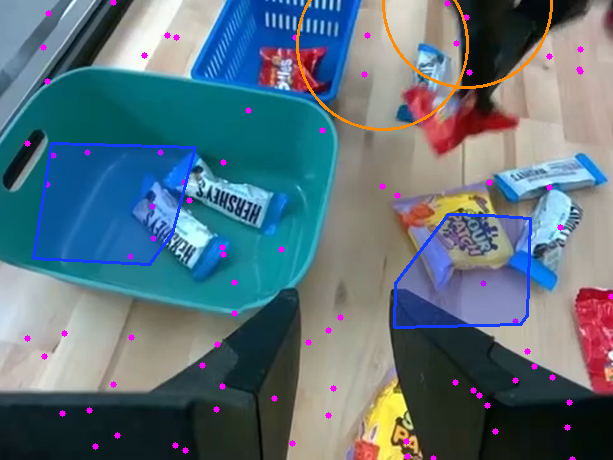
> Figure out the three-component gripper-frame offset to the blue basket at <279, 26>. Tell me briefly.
4.1 centimeters to the left, 11.0 centimeters up and 36.2 centimeters forward.
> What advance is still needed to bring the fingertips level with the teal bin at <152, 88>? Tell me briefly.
20.6 centimeters ahead.
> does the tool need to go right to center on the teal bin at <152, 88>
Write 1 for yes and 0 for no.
0
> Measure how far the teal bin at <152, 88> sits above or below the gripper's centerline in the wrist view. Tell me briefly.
Should be 5.3 centimeters up.
